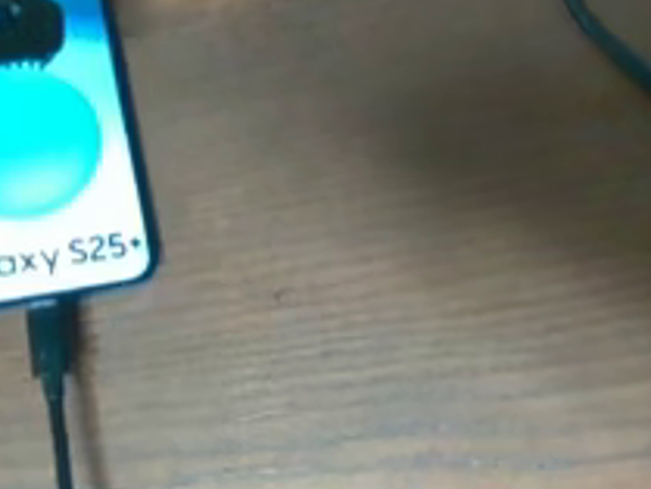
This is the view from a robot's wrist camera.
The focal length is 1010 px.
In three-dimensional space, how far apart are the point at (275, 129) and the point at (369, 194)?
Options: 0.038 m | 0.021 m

0.038 m

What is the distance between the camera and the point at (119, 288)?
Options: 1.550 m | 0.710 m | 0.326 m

0.326 m

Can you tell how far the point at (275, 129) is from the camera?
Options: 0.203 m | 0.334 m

0.334 m

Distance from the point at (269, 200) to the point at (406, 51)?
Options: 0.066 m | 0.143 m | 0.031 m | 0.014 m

0.066 m

